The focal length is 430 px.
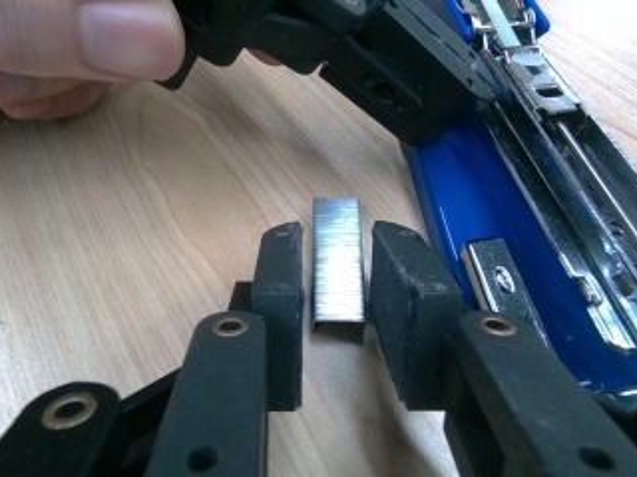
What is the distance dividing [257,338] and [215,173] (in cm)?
8.1

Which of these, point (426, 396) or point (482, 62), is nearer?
point (426, 396)

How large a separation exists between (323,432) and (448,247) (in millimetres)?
54

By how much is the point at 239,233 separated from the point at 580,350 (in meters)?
0.09

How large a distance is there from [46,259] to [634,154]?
180mm

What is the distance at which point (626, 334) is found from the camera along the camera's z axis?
0.274 ft

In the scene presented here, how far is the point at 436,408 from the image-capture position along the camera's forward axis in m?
0.08

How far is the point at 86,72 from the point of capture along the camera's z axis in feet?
0.26

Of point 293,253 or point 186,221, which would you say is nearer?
point 293,253

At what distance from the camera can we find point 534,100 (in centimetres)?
10.6

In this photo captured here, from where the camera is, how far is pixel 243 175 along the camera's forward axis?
5.25 inches

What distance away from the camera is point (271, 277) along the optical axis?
0.247 feet

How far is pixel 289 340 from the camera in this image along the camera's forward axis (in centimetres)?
7.3

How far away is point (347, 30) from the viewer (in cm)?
9.2

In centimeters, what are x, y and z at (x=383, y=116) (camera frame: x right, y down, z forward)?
(1.7, -3.2, 11.3)

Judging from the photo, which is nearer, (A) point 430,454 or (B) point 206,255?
(A) point 430,454

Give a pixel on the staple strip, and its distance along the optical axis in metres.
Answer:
(337,261), 0.097 metres

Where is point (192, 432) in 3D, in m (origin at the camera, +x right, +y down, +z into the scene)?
(-0.014, 0.022, 0.049)
